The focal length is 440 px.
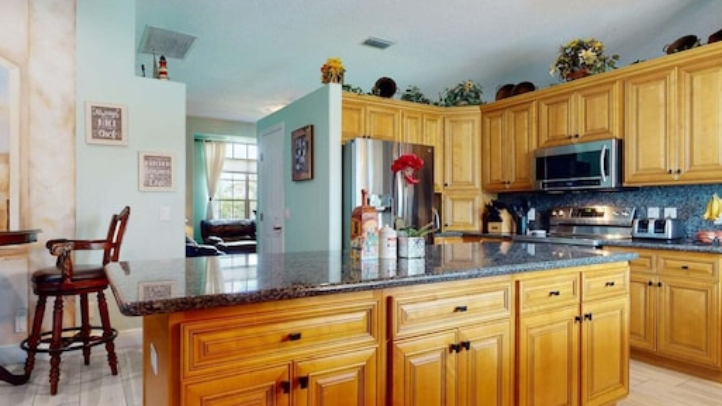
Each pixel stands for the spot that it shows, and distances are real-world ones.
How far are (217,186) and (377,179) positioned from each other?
5.40 metres

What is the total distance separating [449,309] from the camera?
163 cm

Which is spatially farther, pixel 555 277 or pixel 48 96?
pixel 48 96

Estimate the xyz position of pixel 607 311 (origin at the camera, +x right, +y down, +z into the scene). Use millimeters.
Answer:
(1185, 525, 2182)

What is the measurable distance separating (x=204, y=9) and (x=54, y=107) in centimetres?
138

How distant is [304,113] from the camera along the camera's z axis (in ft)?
14.2

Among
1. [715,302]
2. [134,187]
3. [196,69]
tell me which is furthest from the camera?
[196,69]

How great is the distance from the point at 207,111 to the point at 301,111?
3.80 meters

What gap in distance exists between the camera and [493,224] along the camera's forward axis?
15.6 ft

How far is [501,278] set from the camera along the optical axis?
1787 mm

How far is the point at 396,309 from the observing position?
1.50m

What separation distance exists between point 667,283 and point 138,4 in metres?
4.46

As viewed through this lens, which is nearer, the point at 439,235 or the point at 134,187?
the point at 134,187

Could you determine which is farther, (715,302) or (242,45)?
(242,45)

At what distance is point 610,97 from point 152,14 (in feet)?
12.8

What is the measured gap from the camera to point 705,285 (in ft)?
9.54

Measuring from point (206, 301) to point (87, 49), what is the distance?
3.00 meters

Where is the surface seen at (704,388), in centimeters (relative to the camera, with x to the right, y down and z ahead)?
(213, 115, 283)

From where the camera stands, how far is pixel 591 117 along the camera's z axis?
154 inches

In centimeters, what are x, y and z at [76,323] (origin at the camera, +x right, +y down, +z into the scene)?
(-211, 90, 316)

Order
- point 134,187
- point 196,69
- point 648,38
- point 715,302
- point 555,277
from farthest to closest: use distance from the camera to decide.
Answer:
point 196,69 > point 648,38 > point 134,187 > point 715,302 > point 555,277

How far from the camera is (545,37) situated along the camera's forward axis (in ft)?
13.9

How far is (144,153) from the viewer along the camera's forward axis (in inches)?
135
